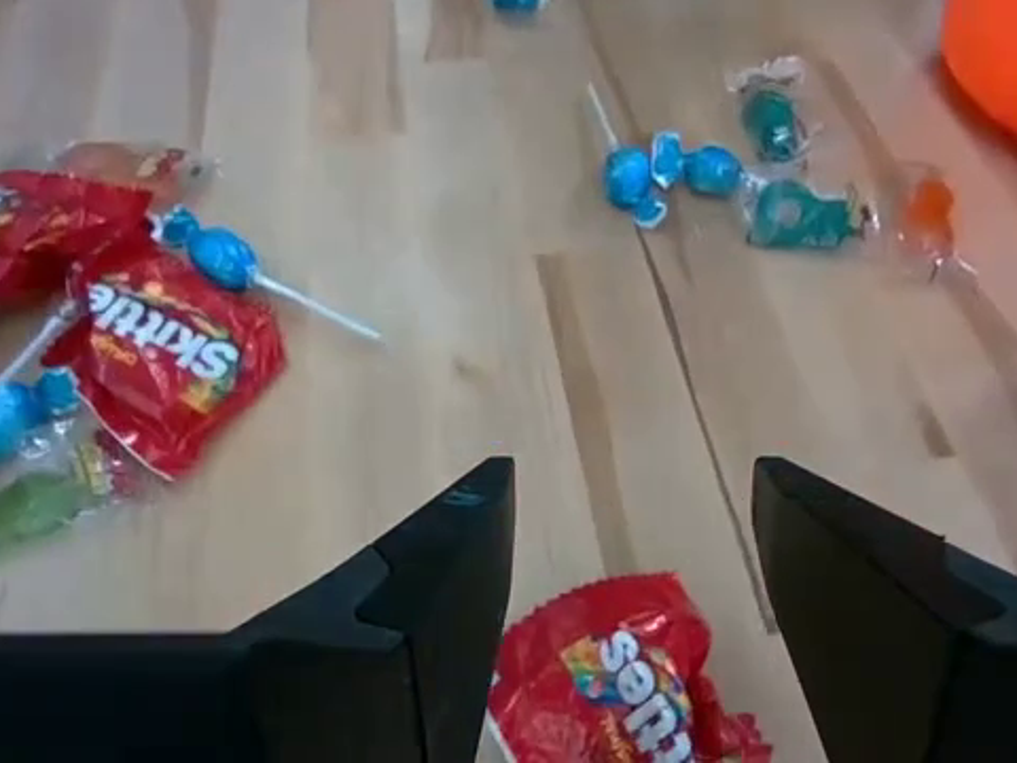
the red candy packet @ (172, 348) measured width - 7.2 cm
real distance the red candy packet @ (172, 348) to the blue lollipop @ (223, 257) - 3.8 cm
viewer distance to the red candy packet @ (172, 348) - 22.2 cm
